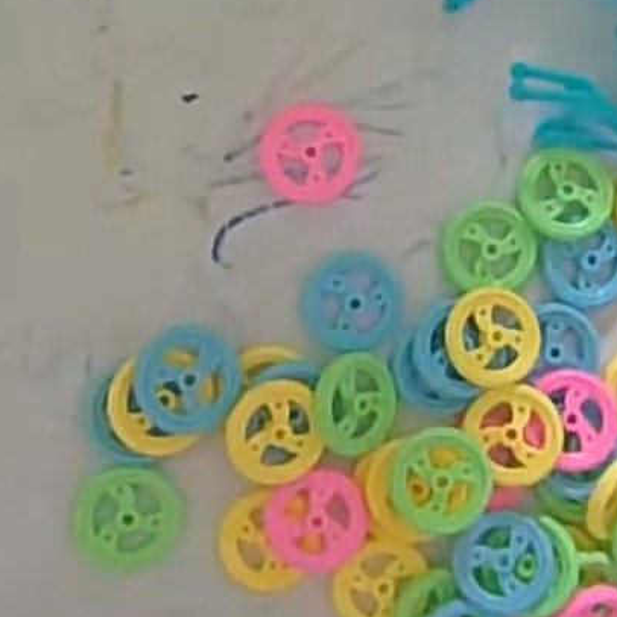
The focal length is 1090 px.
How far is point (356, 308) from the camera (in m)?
0.328
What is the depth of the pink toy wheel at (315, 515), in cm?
32.3
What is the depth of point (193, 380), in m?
0.311
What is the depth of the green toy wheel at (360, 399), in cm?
32.4
